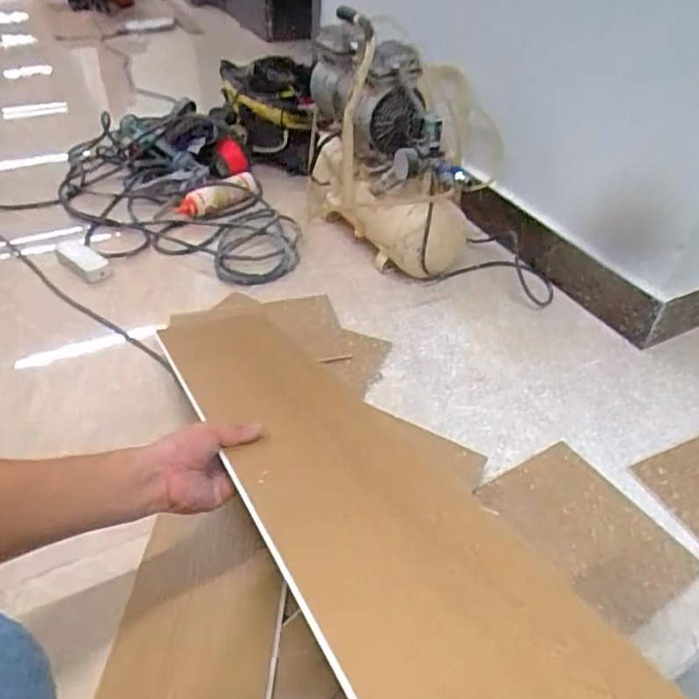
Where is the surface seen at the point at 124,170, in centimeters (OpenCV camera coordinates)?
(-59.1, -47.1, 158.5)

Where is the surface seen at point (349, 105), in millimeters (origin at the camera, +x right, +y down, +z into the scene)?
(-1, -473, 1162)

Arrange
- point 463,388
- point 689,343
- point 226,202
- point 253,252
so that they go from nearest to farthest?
point 463,388 → point 689,343 → point 253,252 → point 226,202

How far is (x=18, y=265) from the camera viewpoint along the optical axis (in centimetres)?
129.4

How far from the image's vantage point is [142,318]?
3.552ft

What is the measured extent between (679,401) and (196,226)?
1.038 m

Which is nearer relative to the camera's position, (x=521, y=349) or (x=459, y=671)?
(x=459, y=671)

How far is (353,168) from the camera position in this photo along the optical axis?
52.26 inches

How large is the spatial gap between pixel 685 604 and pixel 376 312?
2.290ft

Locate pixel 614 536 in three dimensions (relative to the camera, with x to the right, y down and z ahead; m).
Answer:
(0.348, 0.246, 0.783)

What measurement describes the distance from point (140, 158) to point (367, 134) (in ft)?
2.180

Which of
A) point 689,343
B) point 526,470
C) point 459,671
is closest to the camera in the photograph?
point 459,671

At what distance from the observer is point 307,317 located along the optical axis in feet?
3.761

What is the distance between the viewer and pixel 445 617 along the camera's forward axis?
1.362 ft

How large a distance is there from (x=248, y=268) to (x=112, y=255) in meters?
0.301

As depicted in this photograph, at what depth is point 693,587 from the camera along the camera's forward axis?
73.2 centimetres

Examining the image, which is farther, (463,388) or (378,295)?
(378,295)

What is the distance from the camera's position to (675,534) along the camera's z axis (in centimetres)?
78.8

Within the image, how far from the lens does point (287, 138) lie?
1.517 metres

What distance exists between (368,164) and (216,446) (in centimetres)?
84.7

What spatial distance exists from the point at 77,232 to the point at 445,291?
863 mm

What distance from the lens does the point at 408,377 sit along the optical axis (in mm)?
1021

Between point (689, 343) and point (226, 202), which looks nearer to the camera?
point (689, 343)
